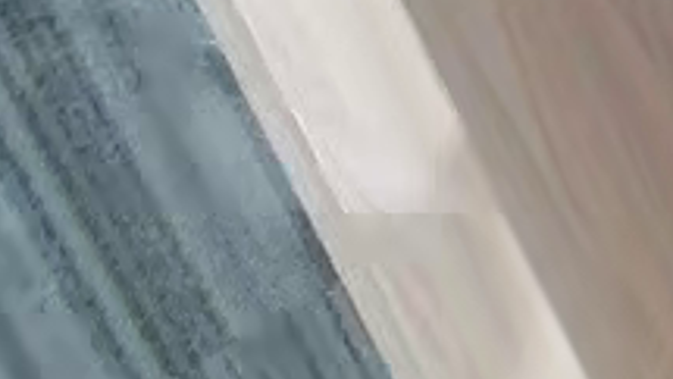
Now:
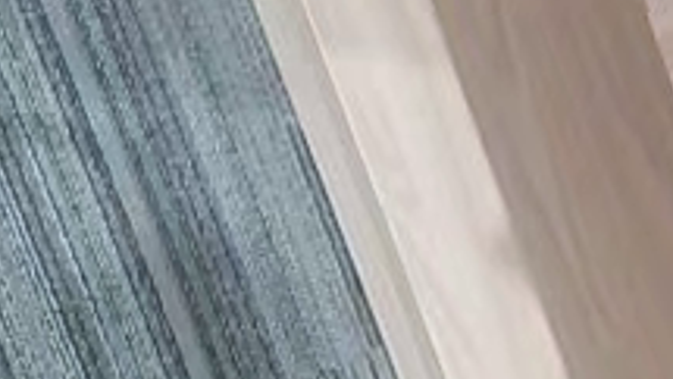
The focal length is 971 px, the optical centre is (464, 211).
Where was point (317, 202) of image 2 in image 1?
[250, 137]
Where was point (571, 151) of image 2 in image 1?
[534, 42]
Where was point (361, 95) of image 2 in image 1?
[268, 8]
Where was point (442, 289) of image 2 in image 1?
[386, 217]
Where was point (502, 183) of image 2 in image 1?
[450, 89]
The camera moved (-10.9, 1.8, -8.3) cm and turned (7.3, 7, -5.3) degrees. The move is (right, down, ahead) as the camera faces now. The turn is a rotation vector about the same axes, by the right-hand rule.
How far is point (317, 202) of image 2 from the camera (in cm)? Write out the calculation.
Same point in image 1: (250, 137)
Lens distortion: small
Without the rotation = (250, 137) rotated by (-7.3, -7, 5.3) degrees = (125, 235)
Shift in x = 125 - 317 = -192 px
Pixels from centre = 125 - 464 = -339 px
Depth = (focal length * move right - pixels from centre * move ahead) / shift = (971 * (-10.9) - (-339) * (-8.3)) / (-192) = (-10583.9 - 2813.7) / (-192) = -13397.6 / (-192) = 69.8 cm
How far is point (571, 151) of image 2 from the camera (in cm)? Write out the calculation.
Same point in image 1: (534, 42)
Lens distortion: small
Without the rotation = (534, 42) rotated by (-7.3, -7, 5.3) degrees = (424, 169)
Shift in x = 424 - 571 = -147 px
Pixels from centre = 424 - 464 = -40 px
Depth = (focal length * move right - pixels from centre * move ahead) / shift = (971 * (-10.9) - (-40) * (-8.3)) / (-147) = (-10583.9 - 332) / (-147) = -10915.9 / (-147) = 74.3 cm
